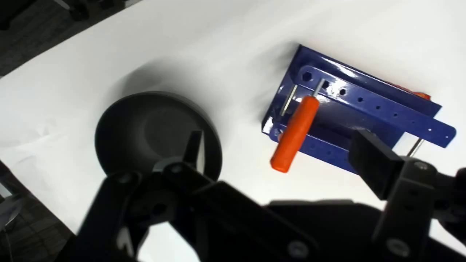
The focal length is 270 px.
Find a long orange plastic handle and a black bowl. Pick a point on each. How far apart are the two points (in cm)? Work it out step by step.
Long orange plastic handle: at (293, 135), depth ~ 28.2 cm
Black bowl: at (149, 121), depth ~ 43.9 cm
Difference in the image plane ~ 20.3 cm
Depth difference = 43.9 - 28.2 = 15.7 cm
Distance = sqrt(difference in the image plane**2 + depth difference**2) = sqrt(20.3**2 + 15.7**2) = 25.7 cm
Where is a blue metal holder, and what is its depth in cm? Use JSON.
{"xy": [364, 104], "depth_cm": 32.2}
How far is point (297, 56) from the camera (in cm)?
37.1
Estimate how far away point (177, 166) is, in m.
0.11
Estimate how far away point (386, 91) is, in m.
0.34
